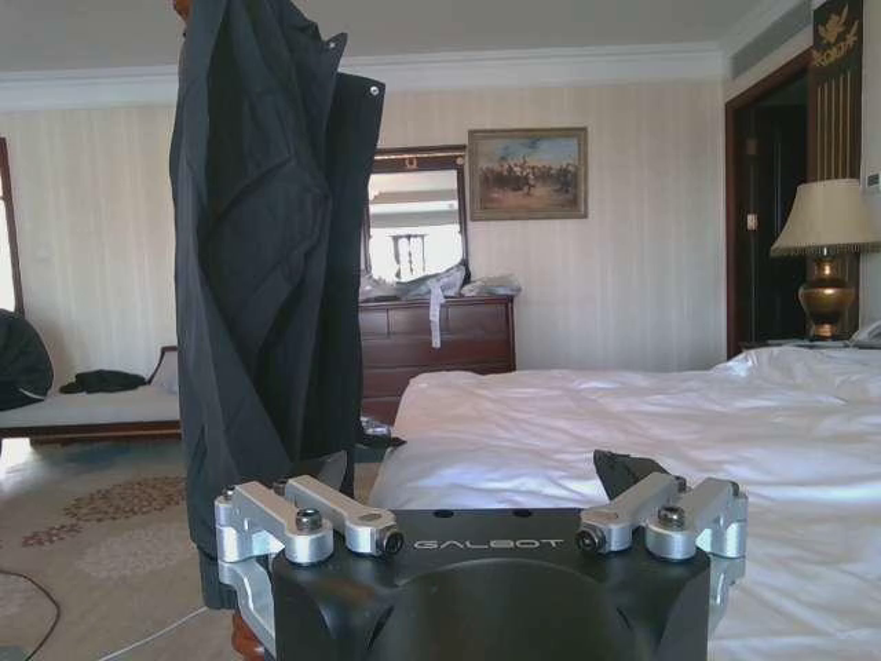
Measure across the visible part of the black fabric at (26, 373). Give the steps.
Actual size ≈ 48.1 cm
Edge pixels: (26, 321), (26, 404)
Size in the image = 404 - 321 = 83 px
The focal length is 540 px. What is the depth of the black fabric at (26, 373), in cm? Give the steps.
Distance from the camera = focal length · actual size / size in the image = 540 · 48.1 / 83 = 312.9 cm
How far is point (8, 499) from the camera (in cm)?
269.0
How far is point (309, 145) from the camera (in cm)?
55.5
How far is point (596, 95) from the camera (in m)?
3.73
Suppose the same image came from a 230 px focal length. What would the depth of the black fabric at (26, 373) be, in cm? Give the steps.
Distance from the camera = focal length · actual size / size in the image = 230 · 48.1 / 83 = 133.3 cm
